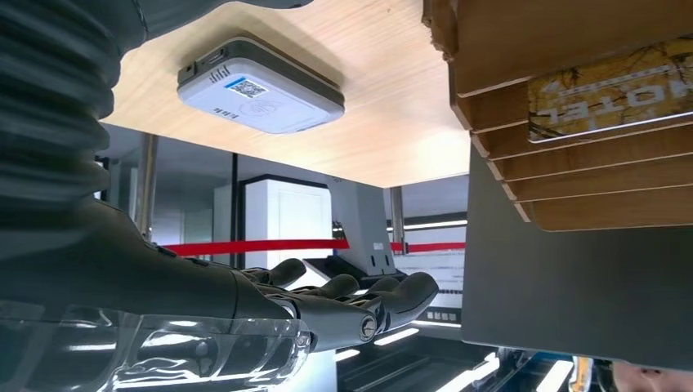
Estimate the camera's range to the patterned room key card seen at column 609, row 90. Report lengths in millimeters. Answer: Close to 123 mm.
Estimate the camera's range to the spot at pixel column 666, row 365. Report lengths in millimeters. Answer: Close to 256 mm.
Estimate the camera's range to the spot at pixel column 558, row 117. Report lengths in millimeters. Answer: Close to 131 mm.
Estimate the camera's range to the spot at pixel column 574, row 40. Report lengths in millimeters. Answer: Close to 131 mm.
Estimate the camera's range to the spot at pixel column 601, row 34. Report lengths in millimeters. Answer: Close to 126 mm.
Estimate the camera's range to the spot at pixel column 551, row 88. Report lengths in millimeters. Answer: Close to 135 mm.
